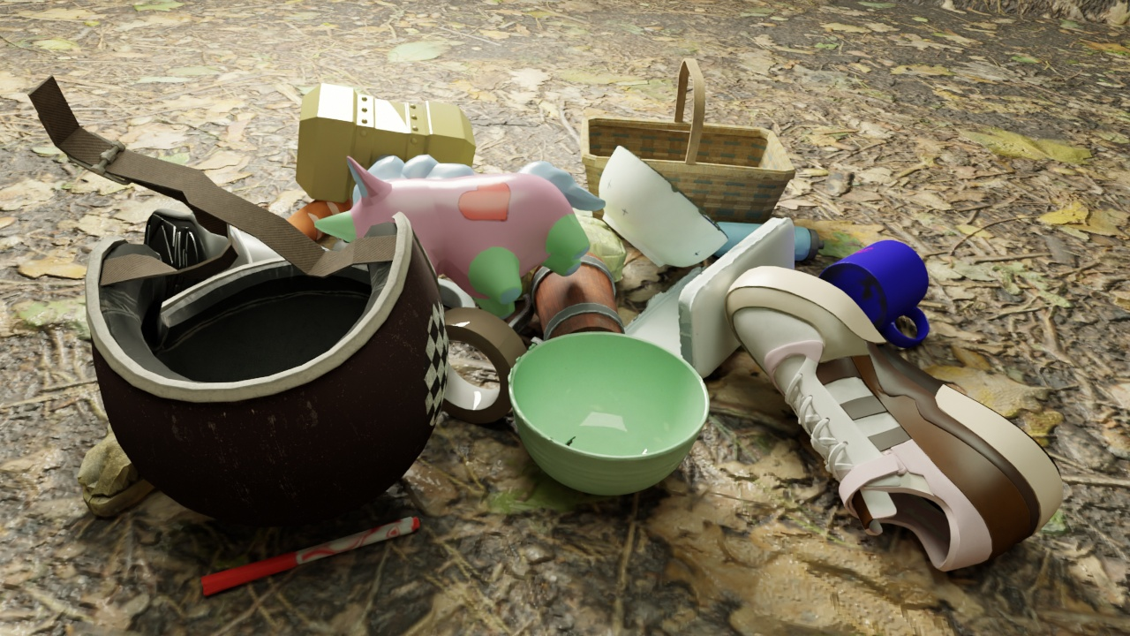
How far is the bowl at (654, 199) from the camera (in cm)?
86.0
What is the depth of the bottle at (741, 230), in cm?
94.2
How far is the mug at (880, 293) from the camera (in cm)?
82.1
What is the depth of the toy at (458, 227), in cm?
69.7
